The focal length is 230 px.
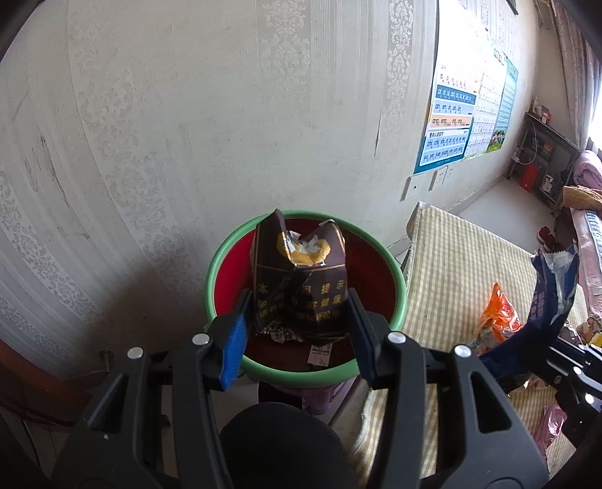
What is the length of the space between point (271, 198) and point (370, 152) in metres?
0.245

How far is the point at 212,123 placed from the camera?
0.926 feet

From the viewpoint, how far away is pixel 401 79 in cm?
38.0

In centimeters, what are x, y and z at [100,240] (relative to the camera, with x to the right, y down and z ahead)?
(-33.2, 0.8, 28.1)

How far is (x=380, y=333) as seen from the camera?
80mm

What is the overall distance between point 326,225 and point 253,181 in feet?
0.973

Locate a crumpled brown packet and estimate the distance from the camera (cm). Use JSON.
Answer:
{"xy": [299, 278], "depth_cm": 9.1}

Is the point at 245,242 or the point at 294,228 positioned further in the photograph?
the point at 294,228

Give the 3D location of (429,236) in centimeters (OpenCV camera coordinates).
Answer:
(22.2, 0.1, 35.2)

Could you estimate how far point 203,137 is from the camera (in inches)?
11.36

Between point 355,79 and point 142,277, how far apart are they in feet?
1.793

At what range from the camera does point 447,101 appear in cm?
49.4

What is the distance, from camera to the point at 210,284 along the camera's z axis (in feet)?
0.860

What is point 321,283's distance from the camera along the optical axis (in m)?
0.095

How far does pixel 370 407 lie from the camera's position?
0.180 m

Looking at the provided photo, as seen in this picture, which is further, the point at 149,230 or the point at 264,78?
the point at 149,230

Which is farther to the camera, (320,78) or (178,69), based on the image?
(320,78)

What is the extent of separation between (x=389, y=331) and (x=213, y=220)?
1.200 feet

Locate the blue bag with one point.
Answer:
[553, 286]
